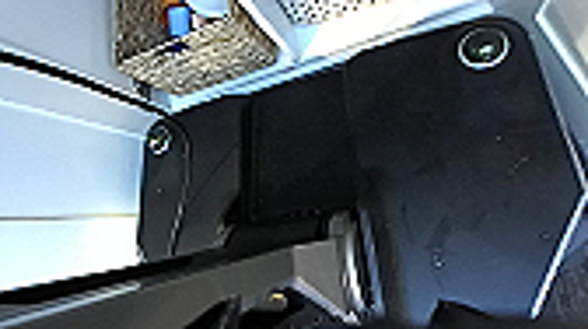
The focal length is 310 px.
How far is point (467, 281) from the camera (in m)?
0.339
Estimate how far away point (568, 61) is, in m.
0.437
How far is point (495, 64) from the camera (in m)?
0.377
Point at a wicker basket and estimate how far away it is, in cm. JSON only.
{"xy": [229, 50], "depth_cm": 65.1}
